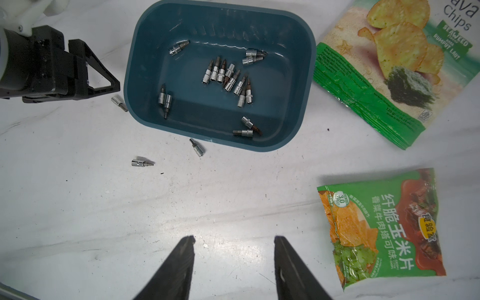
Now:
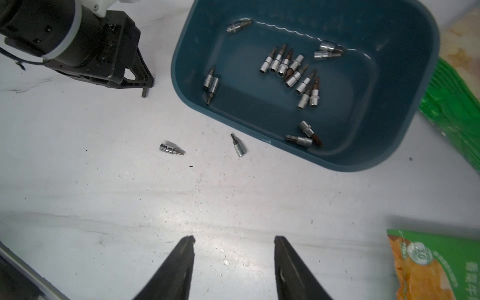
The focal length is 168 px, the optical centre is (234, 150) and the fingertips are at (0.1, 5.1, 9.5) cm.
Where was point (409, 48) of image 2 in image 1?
[300, 48]
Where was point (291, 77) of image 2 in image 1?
[228, 83]
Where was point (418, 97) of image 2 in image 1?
[309, 81]
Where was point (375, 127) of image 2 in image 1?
[293, 111]
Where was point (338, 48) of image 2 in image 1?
[260, 53]
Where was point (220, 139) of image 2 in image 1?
[182, 145]
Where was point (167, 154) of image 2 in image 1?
[139, 167]
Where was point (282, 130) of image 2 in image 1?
[229, 127]
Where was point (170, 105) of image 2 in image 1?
[134, 125]
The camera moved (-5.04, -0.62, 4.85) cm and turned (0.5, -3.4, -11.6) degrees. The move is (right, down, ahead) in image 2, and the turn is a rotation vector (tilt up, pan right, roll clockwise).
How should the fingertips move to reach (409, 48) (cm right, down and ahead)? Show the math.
Match in image 1: (300, 48)
Lens distortion: small
Without the rotation = (300, 48) rotated by (-0.5, 3.4, 11.6) degrees = (331, 64)
Disparity in x = 331 - 409 = -78 px
Pixels from centre = 331 - 234 = 97 px
Depth = (focal length × move right - pixels from centre × move ahead) / disparity = (168 × (-5.04) - 97 × 4.85) / (-78) = (-846.72 - 470.45) / (-78) = -1317.17 / (-78) = 16.9 cm
Right of the camera ≈ 17.6 cm
Down from the camera ≈ -9.5 cm
Offset = (right, down, depth) - fingertips = (17.6, -9.5, 16.9) - (0.1, 5.1, 9.5) = (17.5, -14.6, 7.4) cm
Between the fingers? no
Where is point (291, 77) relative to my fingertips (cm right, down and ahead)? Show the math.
Match in image 1: (228, 83)
Lens distortion: small
Without the rotation = (228, 83) rotated by (-0.5, 3.4, 11.6) degrees = (251, 86)
Disparity in x = 251 - 291 = -40 px
Pixels from centre = 251 - 234 = 17 px
Depth = (focal length × move right - pixels from centre × move ahead) / disparity = (168 × (-5.04) - 17 × 4.85) / (-40) = (-846.72 - 82.45) / (-40) = -929.17 / (-40) = 23.2 cm
Right of the camera ≈ 7.9 cm
Down from the camera ≈ -9.3 cm
Offset = (right, down, depth) - fingertips = (7.9, -9.3, 23.2) - (0.1, 5.1, 9.5) = (7.8, -14.4, 13.7) cm
Between the fingers? no
